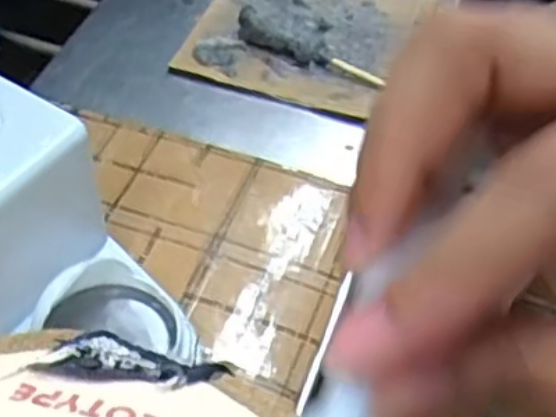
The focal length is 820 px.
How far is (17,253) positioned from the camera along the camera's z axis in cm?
34.6

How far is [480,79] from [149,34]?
1.462ft

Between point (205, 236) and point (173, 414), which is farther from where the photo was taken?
point (205, 236)

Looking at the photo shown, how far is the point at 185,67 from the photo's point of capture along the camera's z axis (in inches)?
21.48

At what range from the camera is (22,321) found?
0.36 m

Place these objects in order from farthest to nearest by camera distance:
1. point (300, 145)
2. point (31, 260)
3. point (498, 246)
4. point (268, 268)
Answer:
point (300, 145)
point (268, 268)
point (31, 260)
point (498, 246)

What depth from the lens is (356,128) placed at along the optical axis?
0.52 m

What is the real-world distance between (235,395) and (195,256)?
0.26m

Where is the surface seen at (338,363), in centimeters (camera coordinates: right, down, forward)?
(1.0, 2.6, 13.7)

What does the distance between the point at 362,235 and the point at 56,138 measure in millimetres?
217

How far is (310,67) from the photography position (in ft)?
1.78

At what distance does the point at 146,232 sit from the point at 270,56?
170mm

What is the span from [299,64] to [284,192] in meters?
0.12

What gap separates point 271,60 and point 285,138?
0.203ft

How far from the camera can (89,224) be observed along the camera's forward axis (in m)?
0.38

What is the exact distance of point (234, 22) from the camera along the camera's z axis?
1.898 ft

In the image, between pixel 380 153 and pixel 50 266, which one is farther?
pixel 50 266

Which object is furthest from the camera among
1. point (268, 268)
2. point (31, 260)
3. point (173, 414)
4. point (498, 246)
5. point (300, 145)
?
point (300, 145)

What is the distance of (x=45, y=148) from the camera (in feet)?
1.12

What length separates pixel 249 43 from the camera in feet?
1.82

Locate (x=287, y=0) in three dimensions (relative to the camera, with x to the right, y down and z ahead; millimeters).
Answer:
(5, -145, 595)

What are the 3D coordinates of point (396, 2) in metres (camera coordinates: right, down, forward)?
(0.082, -0.143, 0.601)

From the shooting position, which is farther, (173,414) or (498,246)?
(173,414)
